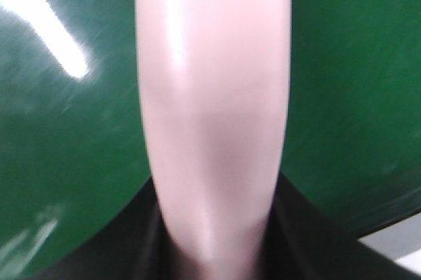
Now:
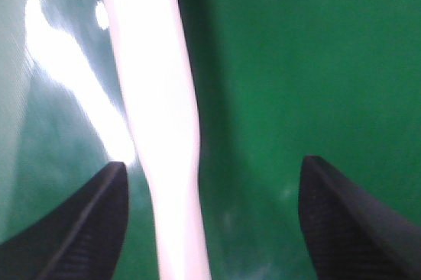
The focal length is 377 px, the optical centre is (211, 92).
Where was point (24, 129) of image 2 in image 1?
out of view
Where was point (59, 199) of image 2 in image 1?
[28, 131]
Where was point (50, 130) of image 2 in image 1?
[9, 63]
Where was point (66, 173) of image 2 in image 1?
[32, 106]
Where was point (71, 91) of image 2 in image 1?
[28, 22]
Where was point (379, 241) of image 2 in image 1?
on the gripper
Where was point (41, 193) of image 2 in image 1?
[8, 126]
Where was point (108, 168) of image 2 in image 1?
on the gripper
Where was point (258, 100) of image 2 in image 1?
hidden
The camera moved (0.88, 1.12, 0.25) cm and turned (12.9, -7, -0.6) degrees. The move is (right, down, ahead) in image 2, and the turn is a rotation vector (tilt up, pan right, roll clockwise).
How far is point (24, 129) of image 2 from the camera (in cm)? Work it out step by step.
Match in image 1: out of view, so can't triangulate
Depth by eye ~ 25.6 cm
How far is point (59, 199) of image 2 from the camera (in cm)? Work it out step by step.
Match in image 1: (28, 131)
Lens distortion: small
With the camera's turn undone = (28, 131) rotated by (-12.9, 7, 0.6) degrees = (74, 214)
Parallax in x = 74 - 59 = 15 px
Pixels from centre = 74 - 211 = -137 px
Depth = (focal length * move right - pixels from centre * move ahead) / parallax = (377 * 0.88 - (-137) * 0.25) / 15 = (331.76 - (-34.25)) / 15 = 366.01 / 15 = 24.4 cm
